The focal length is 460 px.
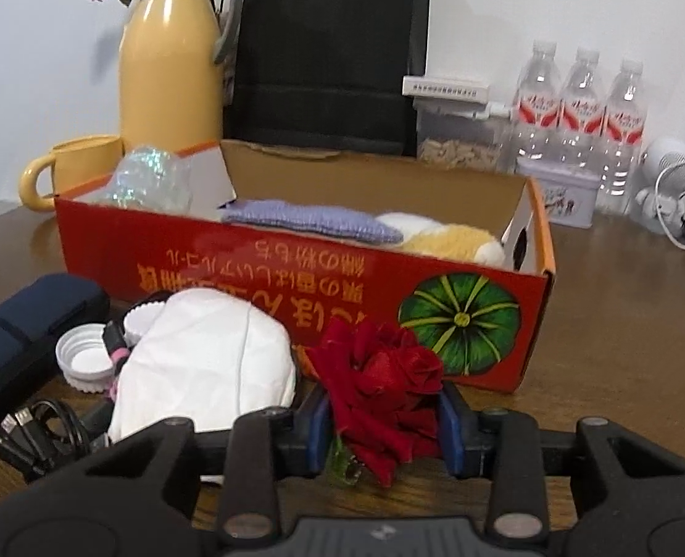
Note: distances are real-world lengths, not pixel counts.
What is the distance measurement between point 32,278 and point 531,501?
1.310 ft

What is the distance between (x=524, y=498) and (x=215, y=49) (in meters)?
0.558

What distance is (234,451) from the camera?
0.080 metres

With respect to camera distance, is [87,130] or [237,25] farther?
[87,130]

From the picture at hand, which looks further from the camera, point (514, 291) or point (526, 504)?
point (514, 291)

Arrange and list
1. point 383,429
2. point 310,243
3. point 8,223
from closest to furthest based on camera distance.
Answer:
point 383,429
point 310,243
point 8,223

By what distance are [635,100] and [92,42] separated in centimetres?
101.3

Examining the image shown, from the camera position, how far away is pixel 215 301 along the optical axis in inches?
9.07

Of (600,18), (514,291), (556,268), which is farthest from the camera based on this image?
(600,18)

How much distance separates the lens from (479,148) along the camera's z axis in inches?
20.22

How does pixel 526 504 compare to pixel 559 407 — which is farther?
pixel 559 407

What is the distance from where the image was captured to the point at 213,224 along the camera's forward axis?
0.781 feet

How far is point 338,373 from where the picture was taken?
12.7cm

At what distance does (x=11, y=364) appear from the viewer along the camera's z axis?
19.0cm

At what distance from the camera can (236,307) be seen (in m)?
0.226

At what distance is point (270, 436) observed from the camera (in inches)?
3.51

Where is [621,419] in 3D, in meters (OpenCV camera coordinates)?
(0.148, 0.076, 0.204)

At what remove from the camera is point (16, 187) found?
3.395 ft

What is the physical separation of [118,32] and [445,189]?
0.771 m

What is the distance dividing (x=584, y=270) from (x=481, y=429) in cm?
34.7

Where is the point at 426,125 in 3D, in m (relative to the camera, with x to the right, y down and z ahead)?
(0.100, -0.186, 0.528)

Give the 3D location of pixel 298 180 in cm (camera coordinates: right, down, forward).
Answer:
(-4.5, -10.1, 46.3)

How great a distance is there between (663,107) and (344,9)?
47.0cm
